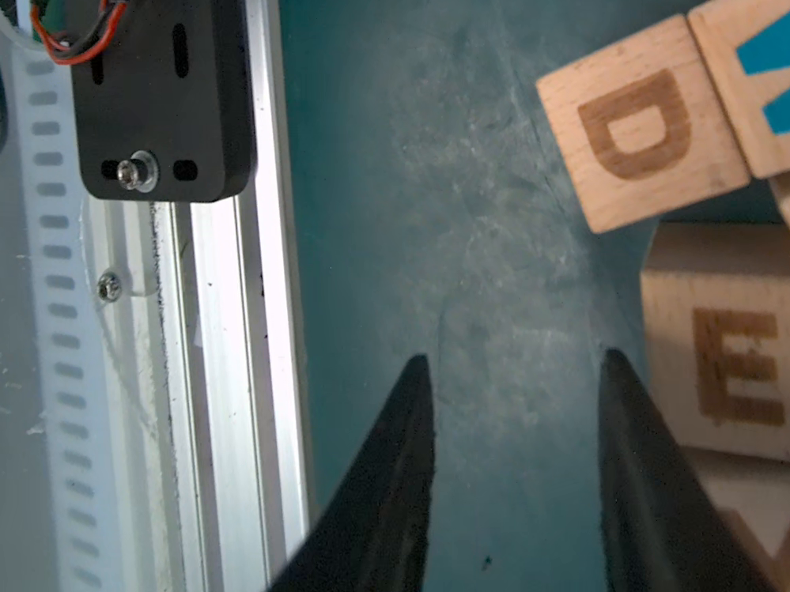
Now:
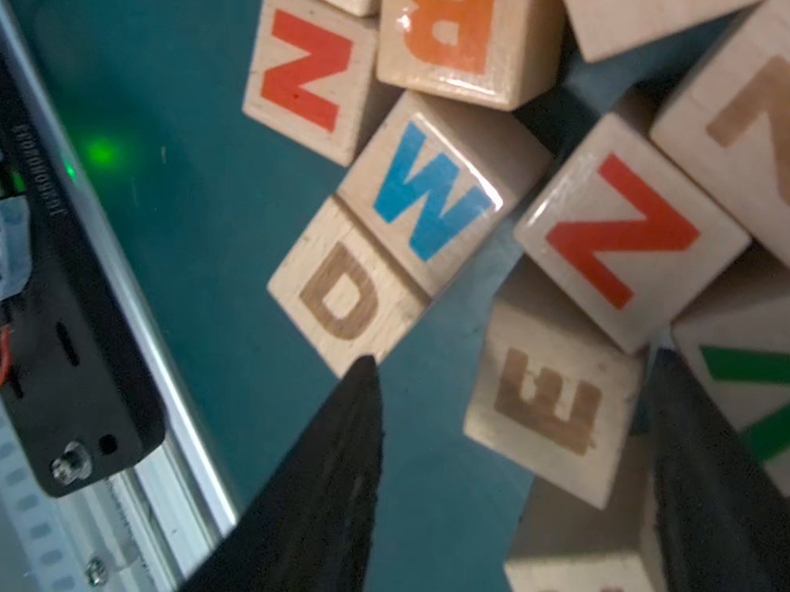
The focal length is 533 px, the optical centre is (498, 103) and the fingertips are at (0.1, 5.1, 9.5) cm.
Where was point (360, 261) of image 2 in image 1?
[685, 100]
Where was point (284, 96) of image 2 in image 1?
out of view
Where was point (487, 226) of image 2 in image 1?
out of view
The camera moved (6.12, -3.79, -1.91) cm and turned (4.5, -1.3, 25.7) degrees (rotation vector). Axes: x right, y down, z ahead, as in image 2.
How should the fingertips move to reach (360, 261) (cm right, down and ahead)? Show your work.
Match in image 1: (685, 100)
Lens distortion: small
Corrected for the turn = (685, 100) rotated by (-4.5, 1.3, -25.7) degrees = (687, 57)
Shift in x = 687 − 360 = 327 px
Pixels from centre = 687 − 498 = 189 px
Depth = (focal length × move right − pixels from centre × move ahead) / shift = (533 × 6.12 − 189 × (-1.91)) / 327 = (3261.96 − (-360.99)) / 327 = 3622.95 / 327 = 11.1 cm
Right of the camera ≈ -2.9 cm
Down from the camera ≈ 3.1 cm
Offset = (right, down, depth) − fingertips = (-2.9, 3.1, 11.1) − (0.1, 5.1, 9.5) = (-3.0, -2.0, 1.6) cm
Between the fingers? no
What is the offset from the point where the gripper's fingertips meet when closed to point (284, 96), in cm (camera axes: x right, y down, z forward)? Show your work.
Match in image 1: out of view, so can't triangulate
Depth ≈ 11.3 cm
Right of the camera = (x − centre x) × depth / focal length = (284 − 498) × 11.3 / 533 = -4.5 cm
Down from the camera = (y − centre y) × depth / focal length = (96 − 103) × 11.3 / 533 = -0.1 cm
Offset = (right, down, depth) − fingertips = (-4.5, -0.1, 11.3) − (0.1, 5.1, 9.5) = (-4.6, -5.2, 1.8) cm
Between the fingers? no
